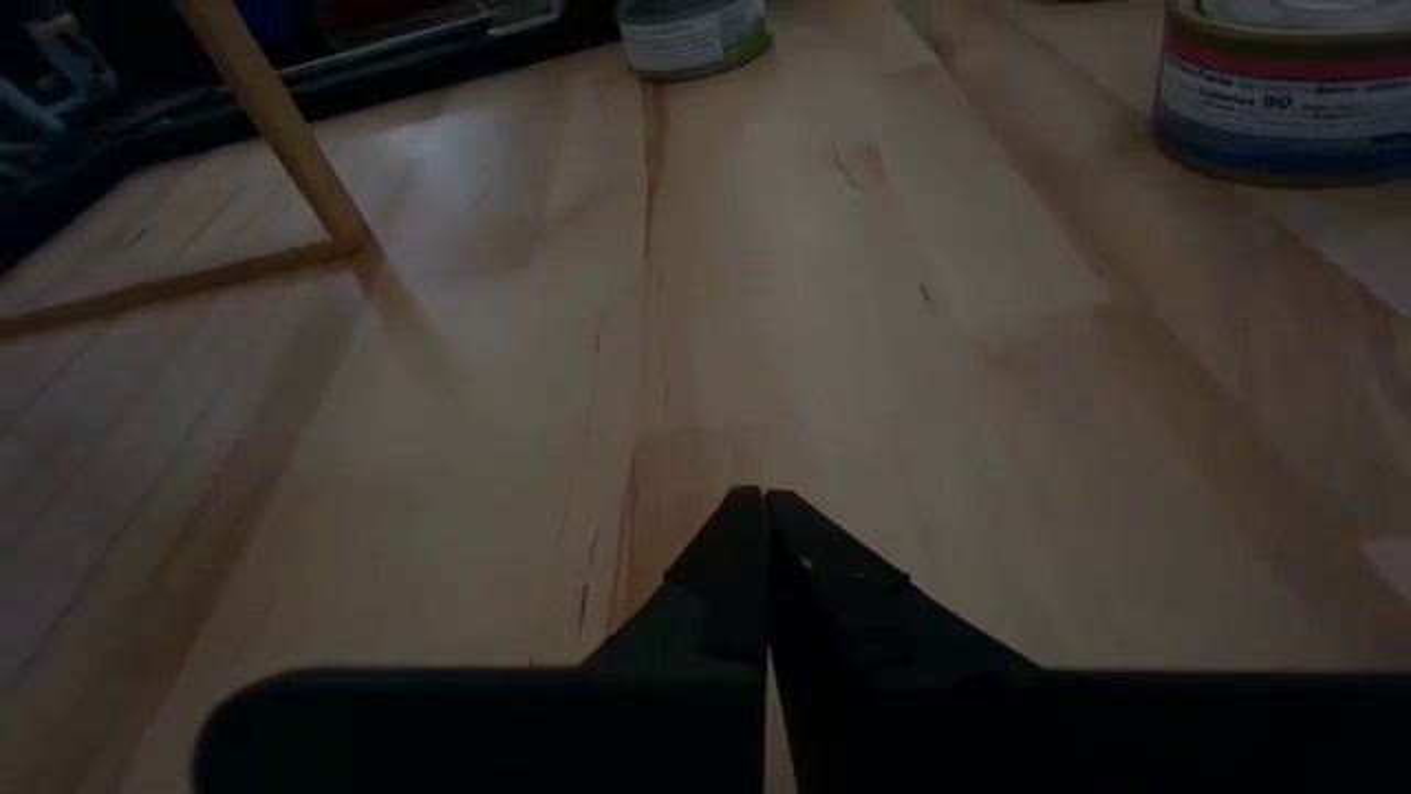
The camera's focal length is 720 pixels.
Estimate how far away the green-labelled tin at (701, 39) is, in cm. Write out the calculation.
Real span ≈ 7.9 cm
Edges: (622, 39), (770, 39)
Span in the image = 770 - 622 = 148 px
Distance = focal length · real span / span in the image = 720 · 7.9 / 148 = 38.4 cm
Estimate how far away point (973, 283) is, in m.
0.20
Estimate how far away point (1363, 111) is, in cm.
18.5
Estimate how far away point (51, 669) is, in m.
0.17
